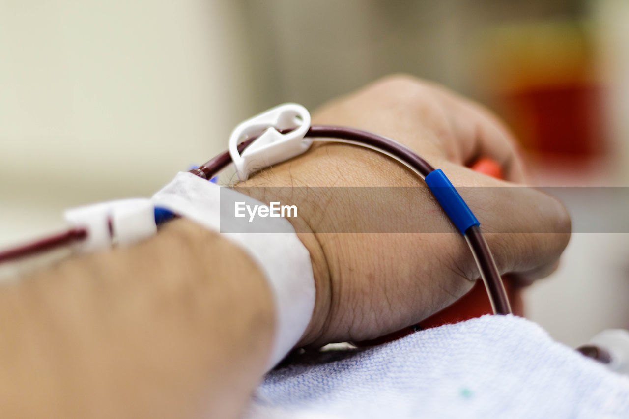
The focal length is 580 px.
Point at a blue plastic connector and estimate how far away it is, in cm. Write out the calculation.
Position in the image: (451, 201)
Edges: (431, 172), (469, 227)
Size in the image = sqrt((469 - 431)^2 + (227 - 172)^2) = 67 px
True size ≈ 2.1 cm
Distance = focal length * true size / size in the image = 580 * 2.1 / 67 = 18.2 cm
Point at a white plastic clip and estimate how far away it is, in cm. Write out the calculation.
Position in the image: (271, 138)
Edges: (233, 161), (309, 114)
Size in the image = sqrt((309 - 233)^2 + (161 - 114)^2) = 89 px
True size ≈ 3.1 cm
Distance = focal length * true size / size in the image = 580 * 3.1 / 89 = 20.2 cm
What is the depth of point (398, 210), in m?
0.19
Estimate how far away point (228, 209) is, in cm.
16.6
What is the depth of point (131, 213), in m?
0.16
